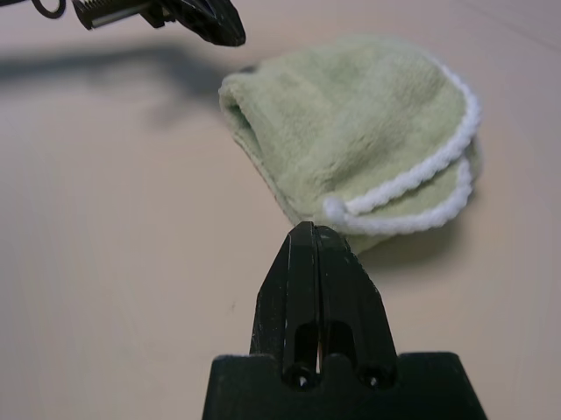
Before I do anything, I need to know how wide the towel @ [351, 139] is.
130 millimetres.
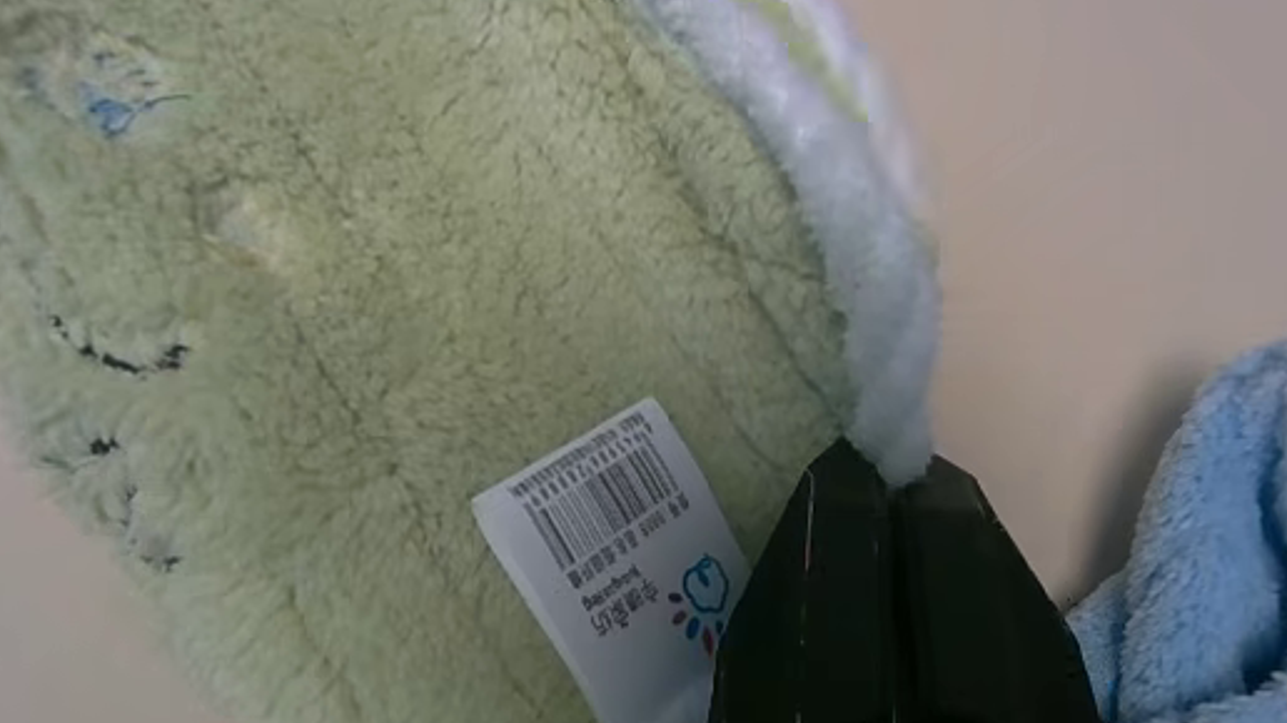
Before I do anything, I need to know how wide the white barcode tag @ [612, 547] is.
26 millimetres.
